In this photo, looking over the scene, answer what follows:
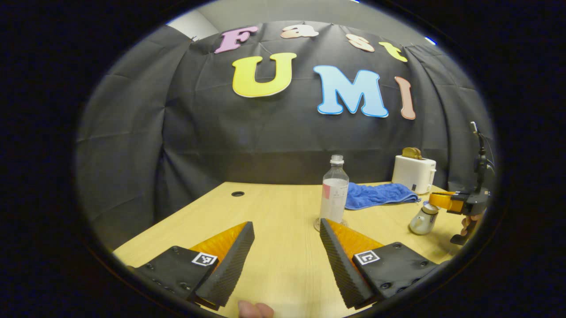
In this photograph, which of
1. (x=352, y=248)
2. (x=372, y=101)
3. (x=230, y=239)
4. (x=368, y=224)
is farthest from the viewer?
(x=372, y=101)

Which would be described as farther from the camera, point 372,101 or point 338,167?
point 372,101

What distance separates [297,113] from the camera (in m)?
0.61

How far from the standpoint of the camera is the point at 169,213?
26.22 inches

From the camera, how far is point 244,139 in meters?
0.64

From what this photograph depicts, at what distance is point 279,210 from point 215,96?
2.237ft

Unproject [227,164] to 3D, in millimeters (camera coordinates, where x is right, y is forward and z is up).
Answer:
(-285, 675, -14)

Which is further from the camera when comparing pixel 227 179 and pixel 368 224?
pixel 227 179

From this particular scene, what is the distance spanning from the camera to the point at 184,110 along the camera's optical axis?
61.4 cm

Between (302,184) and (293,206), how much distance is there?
0.23 m

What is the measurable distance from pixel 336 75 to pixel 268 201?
740 millimetres

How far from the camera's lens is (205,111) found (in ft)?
2.02

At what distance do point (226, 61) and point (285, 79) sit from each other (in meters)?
0.39

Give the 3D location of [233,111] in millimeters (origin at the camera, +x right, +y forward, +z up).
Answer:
(-243, 614, 273)

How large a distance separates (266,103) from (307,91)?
0.20m

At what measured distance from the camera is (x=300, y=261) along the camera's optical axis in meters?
0.21

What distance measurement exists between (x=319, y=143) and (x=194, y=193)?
31.03 inches

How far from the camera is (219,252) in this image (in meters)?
0.07

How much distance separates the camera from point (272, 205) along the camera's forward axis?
47.7 centimetres

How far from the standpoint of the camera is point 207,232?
0.29 meters

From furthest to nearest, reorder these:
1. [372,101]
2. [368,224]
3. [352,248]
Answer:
[372,101] > [368,224] > [352,248]

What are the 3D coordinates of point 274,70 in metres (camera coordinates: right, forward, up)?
(-0.045, 0.569, 0.517)

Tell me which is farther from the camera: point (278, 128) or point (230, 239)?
point (278, 128)
